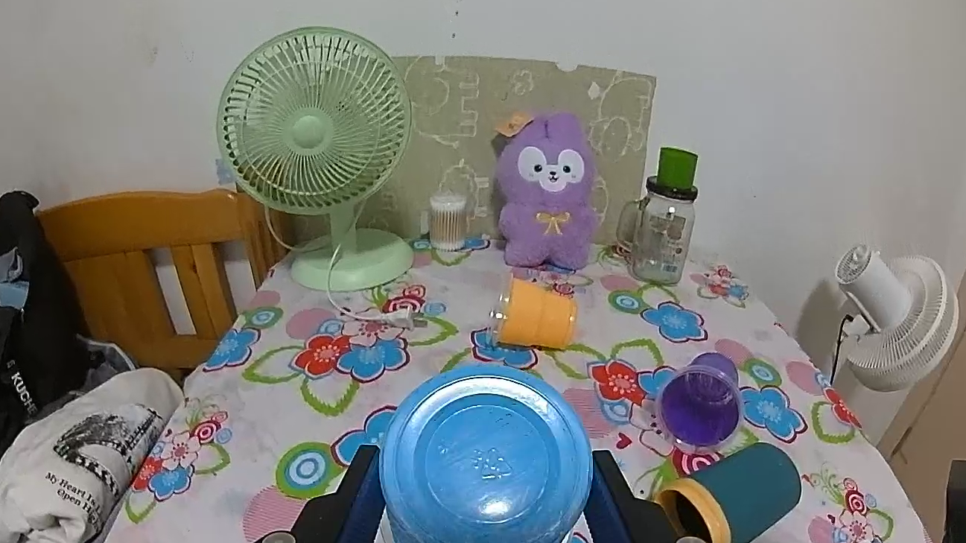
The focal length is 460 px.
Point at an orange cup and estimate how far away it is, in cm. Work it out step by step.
Pixel: (527, 313)
Endpoints: (530, 346), (536, 282)
Size in the image = sqrt((536 - 530)^2 + (346 - 282)^2) = 64 px
Actual size: about 6.3 cm
Depth = focal length * actual size / size in the image = 460 * 6.3 / 64 = 45.3 cm
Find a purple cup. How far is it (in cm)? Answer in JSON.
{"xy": [701, 401], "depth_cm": 40.4}
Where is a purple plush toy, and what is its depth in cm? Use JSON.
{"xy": [548, 165], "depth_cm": 58.4}
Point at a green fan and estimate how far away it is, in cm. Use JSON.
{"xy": [316, 108], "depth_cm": 40.4}
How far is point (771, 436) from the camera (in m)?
0.367
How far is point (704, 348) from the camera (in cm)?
48.3
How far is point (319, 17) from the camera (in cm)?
51.0
